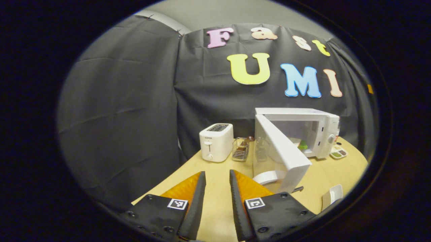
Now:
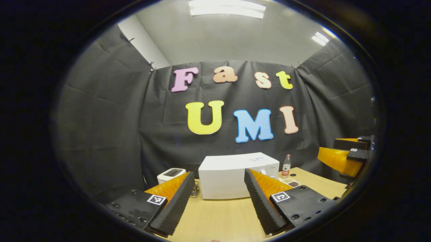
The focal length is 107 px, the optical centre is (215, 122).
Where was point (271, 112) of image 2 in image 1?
[317, 71]
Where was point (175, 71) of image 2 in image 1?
[207, 32]
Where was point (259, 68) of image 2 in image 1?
[294, 33]
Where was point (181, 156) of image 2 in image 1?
[225, 109]
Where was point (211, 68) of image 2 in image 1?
[247, 28]
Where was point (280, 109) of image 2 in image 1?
[324, 70]
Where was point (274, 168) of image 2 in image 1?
[334, 124]
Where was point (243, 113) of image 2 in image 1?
[291, 67]
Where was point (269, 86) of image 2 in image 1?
[309, 48]
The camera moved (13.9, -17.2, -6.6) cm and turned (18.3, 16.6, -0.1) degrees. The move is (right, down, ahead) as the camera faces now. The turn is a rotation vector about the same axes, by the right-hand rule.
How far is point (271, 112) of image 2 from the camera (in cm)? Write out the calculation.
In image 1: (317, 71)
Lens distortion: too large to triangulate
Depth by eye ≈ 94.9 cm
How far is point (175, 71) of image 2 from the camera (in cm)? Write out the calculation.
In image 1: (207, 32)
Lens distortion: too large to triangulate
Depth by eye ≈ 111.1 cm
